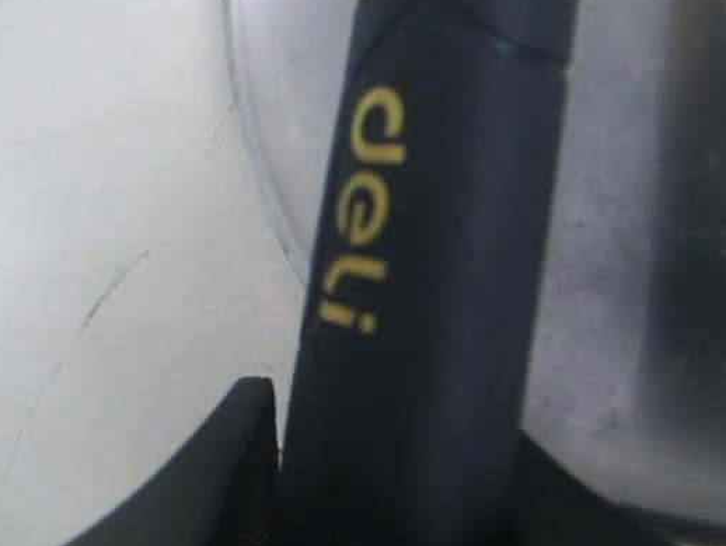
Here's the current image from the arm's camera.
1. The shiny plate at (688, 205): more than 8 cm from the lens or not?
Yes
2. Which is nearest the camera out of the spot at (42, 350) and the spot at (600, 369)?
The spot at (600, 369)
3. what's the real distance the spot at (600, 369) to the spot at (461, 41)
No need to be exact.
7 cm
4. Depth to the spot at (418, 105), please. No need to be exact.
8 cm
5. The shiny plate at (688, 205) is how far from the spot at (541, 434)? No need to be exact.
5 cm
